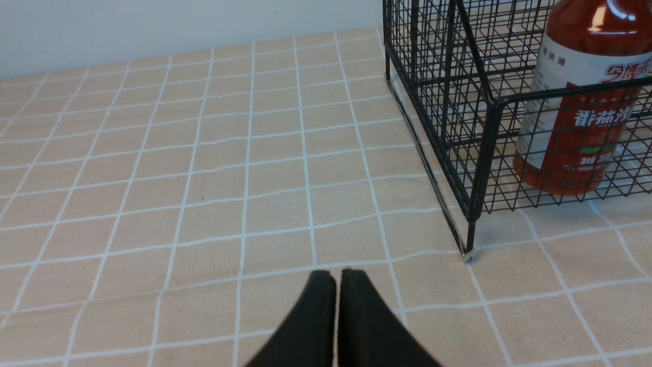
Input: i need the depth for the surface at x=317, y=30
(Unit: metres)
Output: Maybe 0.580 metres.
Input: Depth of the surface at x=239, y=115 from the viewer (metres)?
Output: Somewhere near 0.457 metres.
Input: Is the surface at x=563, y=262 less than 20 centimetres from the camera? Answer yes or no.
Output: No.
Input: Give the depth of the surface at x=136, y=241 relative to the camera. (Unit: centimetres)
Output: I'd estimate 33.9 centimetres.
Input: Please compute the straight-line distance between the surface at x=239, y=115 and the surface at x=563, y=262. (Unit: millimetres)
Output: 312 millimetres or so.
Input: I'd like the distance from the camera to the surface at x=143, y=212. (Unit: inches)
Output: It's roughly 14.2 inches from the lens.
